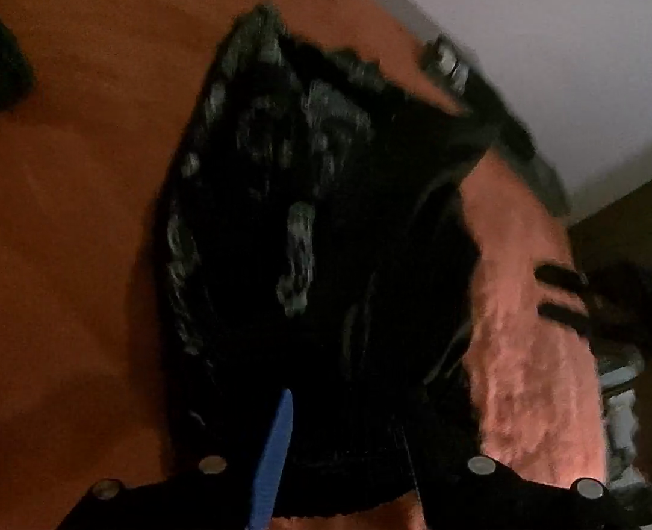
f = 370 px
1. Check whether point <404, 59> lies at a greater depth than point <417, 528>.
Yes.
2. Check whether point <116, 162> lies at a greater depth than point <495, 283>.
No.
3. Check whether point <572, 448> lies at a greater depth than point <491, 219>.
No.
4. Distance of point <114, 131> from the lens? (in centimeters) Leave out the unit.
19.1
